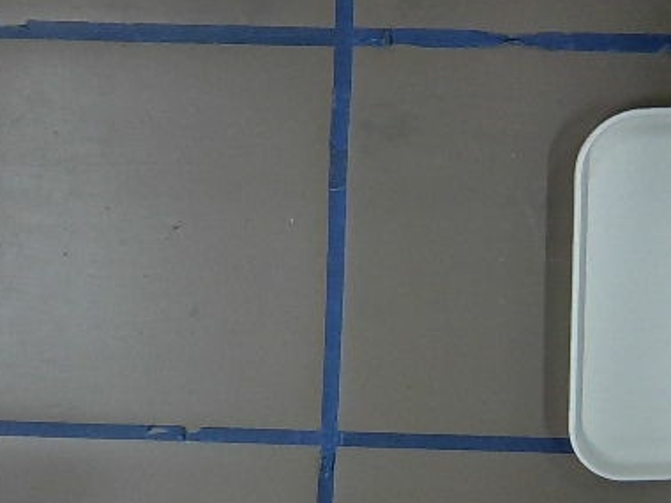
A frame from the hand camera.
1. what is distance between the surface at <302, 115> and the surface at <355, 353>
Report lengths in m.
~0.145 m.
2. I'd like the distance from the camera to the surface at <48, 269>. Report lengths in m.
~0.480 m.
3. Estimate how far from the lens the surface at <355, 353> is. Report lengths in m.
~0.494 m.
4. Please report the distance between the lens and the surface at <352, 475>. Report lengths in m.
~0.512 m.
